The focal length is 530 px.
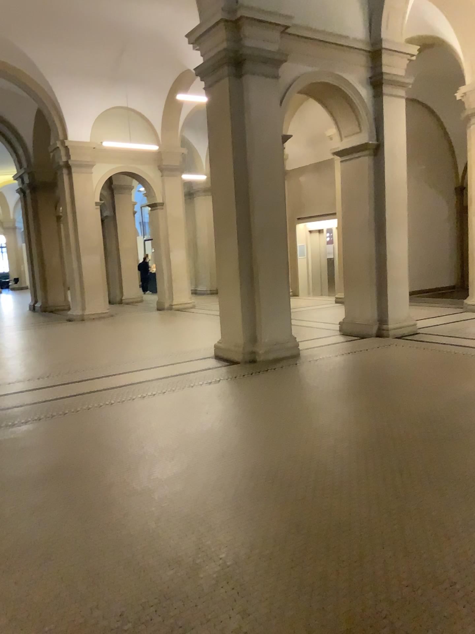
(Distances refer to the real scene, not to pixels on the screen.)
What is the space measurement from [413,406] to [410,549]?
7.32 feet

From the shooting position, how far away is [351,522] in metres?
2.94

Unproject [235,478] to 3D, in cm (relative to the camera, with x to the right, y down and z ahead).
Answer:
(-1, 115, 359)

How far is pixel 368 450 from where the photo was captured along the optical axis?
390cm

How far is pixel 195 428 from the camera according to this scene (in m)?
4.64

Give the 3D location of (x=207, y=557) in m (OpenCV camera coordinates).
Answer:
(-0.15, 1.27, 2.69)

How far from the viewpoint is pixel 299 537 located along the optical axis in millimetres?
2822

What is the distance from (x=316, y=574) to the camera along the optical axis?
2.50m

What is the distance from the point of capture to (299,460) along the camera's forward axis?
12.5ft

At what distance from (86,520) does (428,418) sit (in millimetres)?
2843

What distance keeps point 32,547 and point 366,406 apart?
10.1ft

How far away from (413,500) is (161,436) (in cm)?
218

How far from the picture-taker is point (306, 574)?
98.6 inches

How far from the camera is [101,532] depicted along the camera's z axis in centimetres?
299

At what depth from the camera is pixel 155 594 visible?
7.92 feet

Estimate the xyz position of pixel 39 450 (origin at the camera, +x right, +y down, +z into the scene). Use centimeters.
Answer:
(-163, 116, 435)
